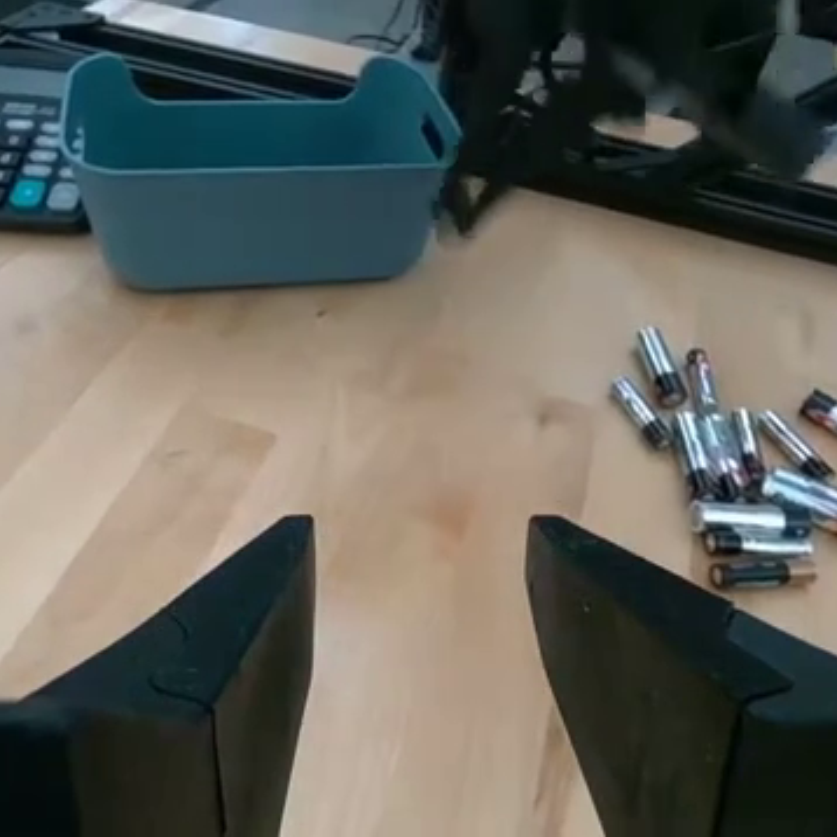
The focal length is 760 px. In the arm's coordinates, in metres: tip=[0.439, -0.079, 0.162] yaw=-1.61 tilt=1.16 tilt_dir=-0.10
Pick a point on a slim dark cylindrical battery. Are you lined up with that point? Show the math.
Slim dark cylindrical battery: pixel (669, 393)
Where the gripper would land if lowered straight down: below the image
Gap right in the image ≈ 0.168 m
Gap up in the image ≈ 0.219 m
Image right, in the arm's axes = (cos(yaw), sin(yaw)) = (cos(-1.61), sin(-1.61)) = (-0.039, -0.999)
Image up, in the arm's axes = (-sin(yaw), cos(yaw)) = (0.999, -0.039)
Move = gap right × image right + gap up × image up = 0.168 × (-0.039, -0.999) + 0.219 × (0.999, -0.039) = (0.212, -0.176) m
New position = tip + move = (0.439, -0.079) + (0.212, -0.176) = (0.651, -0.255) m
Distance to move = √(0.212² + (-0.176)²) = 0.276 m
Lined up (within 0.02 m)? 0.276 ≥ 0.02, so no
